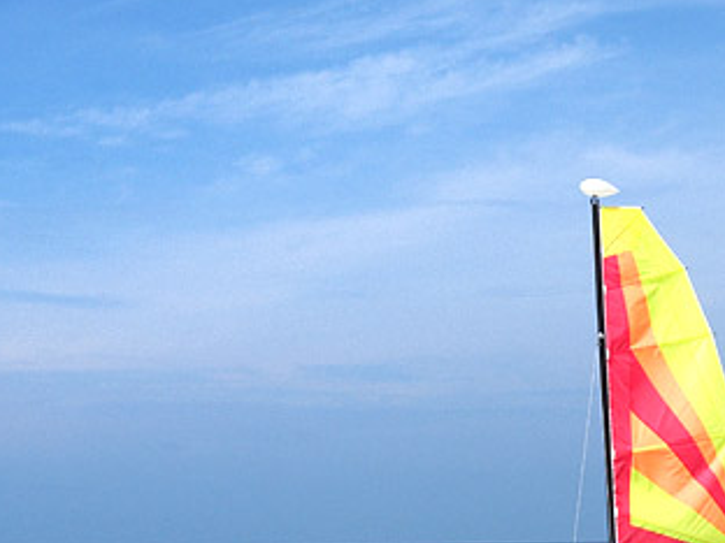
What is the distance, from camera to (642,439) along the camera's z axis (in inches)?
648

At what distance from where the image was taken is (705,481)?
16415 mm

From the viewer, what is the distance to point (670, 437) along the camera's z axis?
16386mm

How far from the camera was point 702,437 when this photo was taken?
16.4 metres

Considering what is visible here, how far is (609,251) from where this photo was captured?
16.8 metres

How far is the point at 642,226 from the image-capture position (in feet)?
54.7

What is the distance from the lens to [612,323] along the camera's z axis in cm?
1670

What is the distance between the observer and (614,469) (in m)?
16.4

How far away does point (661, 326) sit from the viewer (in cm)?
1658
